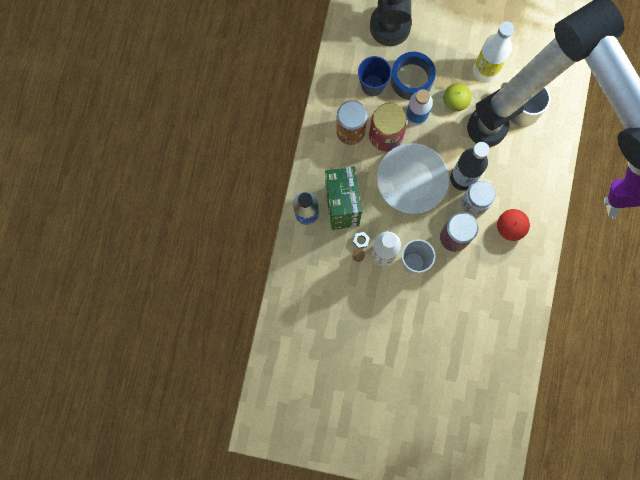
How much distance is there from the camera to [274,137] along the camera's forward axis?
9.101 ft

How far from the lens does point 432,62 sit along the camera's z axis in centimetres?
188.1

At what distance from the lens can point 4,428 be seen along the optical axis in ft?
8.589

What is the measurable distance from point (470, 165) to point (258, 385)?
2.146 feet

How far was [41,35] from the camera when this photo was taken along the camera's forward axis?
112.03 inches

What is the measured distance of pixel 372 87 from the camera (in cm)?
183.4

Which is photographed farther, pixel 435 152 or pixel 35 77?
pixel 35 77

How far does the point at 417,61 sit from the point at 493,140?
0.834 feet

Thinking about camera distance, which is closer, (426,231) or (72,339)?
(426,231)

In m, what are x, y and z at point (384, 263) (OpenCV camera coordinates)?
(0.141, 0.051, 1.813)

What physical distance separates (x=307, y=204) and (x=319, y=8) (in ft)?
4.368

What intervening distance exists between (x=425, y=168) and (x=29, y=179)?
58.58 inches

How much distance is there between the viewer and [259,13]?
2.851 meters

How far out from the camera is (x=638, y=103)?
4.075ft

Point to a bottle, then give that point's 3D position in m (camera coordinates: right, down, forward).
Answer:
(419,107), at (0.216, -0.288, 1.807)

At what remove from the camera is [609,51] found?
4.051 feet

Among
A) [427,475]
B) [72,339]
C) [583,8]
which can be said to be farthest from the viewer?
[72,339]

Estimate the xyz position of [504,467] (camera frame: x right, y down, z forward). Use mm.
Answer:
(394, 485, 1772)
